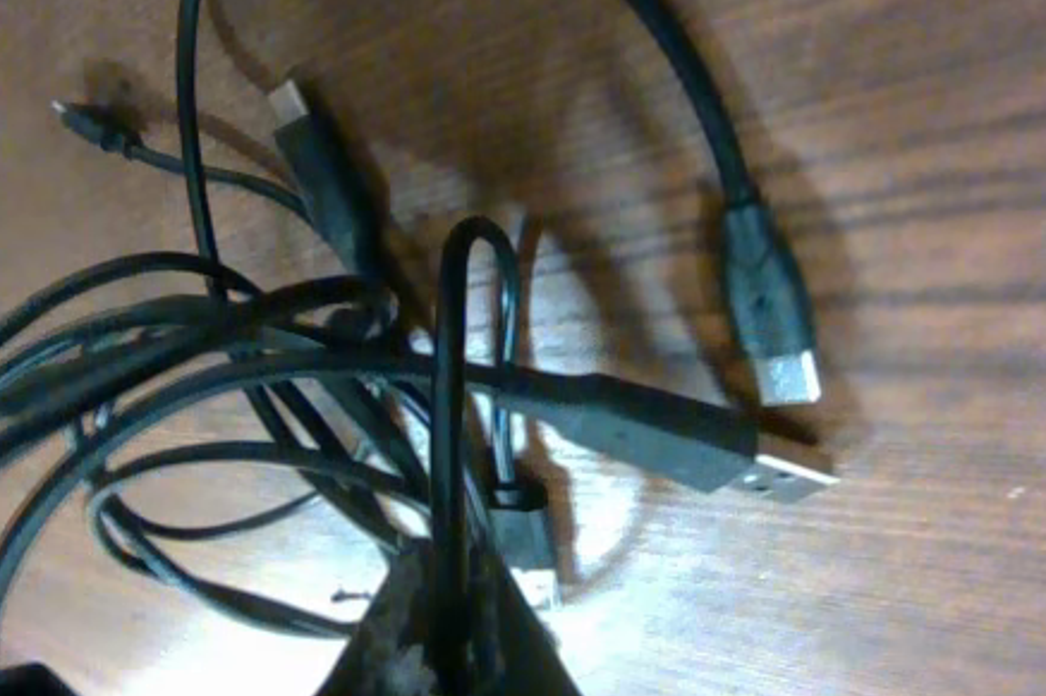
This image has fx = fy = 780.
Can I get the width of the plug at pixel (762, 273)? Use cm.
1.0 cm

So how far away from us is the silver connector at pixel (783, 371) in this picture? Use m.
0.111 m

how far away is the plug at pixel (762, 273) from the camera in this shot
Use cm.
10.3 cm

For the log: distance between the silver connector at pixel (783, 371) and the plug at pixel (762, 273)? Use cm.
1.7 cm

